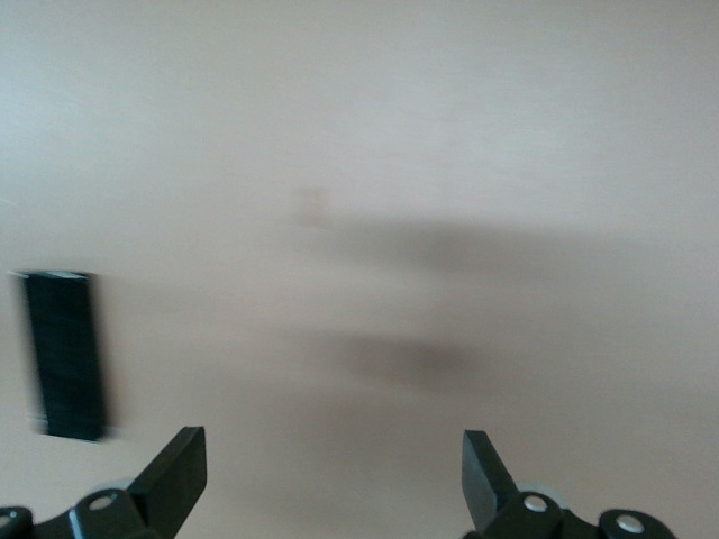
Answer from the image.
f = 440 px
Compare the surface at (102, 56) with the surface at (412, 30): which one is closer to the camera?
the surface at (412, 30)

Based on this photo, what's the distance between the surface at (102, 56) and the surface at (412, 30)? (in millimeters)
240 mm

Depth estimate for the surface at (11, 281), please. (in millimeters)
403 mm

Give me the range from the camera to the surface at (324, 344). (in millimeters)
341 mm

